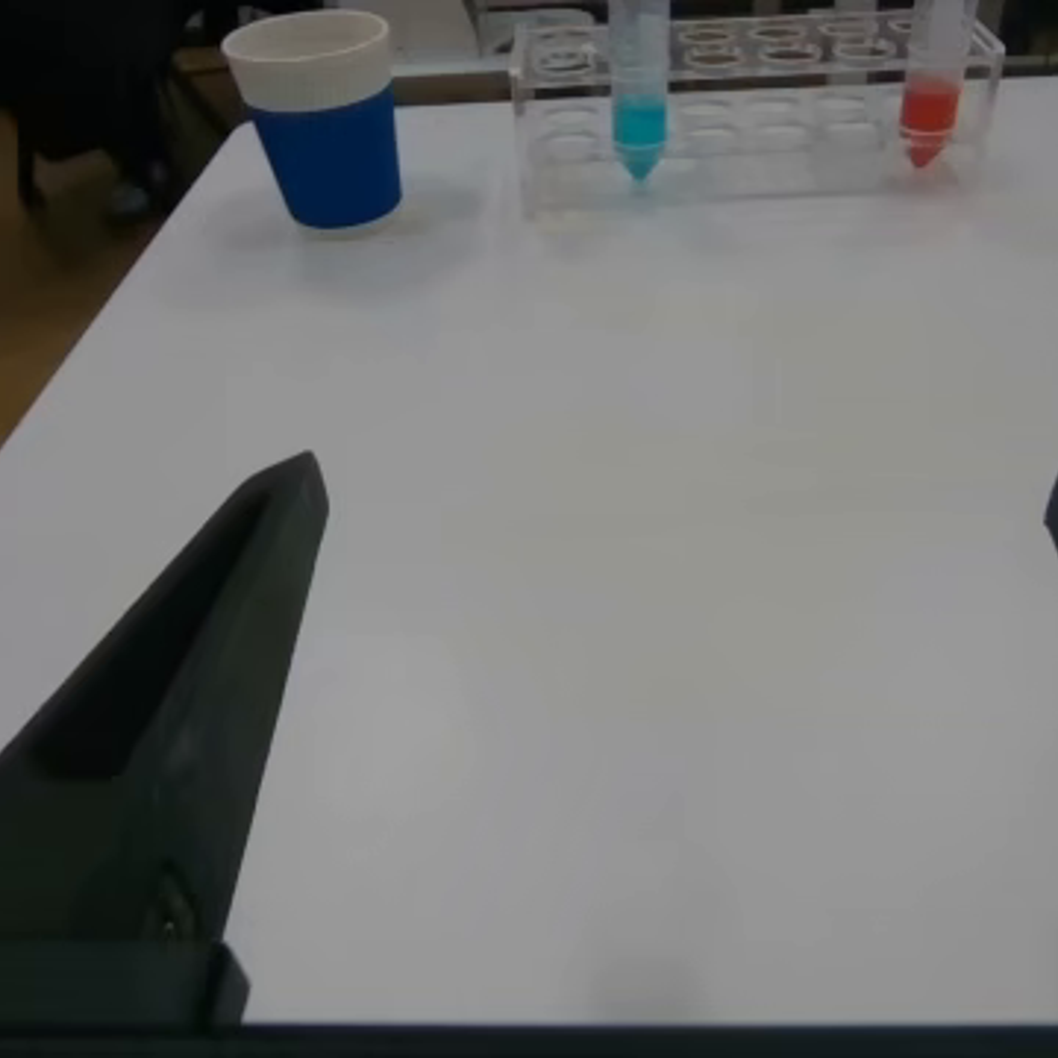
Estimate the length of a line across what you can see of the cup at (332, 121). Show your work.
Real size: about 6.3 cm
Endpoints: (256, 127), (391, 117)
Apparent size = sqrt((391 - 256)^2 + (127 - 117)^2) = 135 px
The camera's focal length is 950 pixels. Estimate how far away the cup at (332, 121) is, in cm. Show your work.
Distance = focal length * real size / apparent size = 950 * 6.3 / 135 = 44.3 cm
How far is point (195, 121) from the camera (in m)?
2.64
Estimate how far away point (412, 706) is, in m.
0.27
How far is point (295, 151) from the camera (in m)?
0.45
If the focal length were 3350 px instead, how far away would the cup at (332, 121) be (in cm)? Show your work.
Distance = focal length * real size / apparent size = 3350 * 6.3 / 135 = 156.3 cm
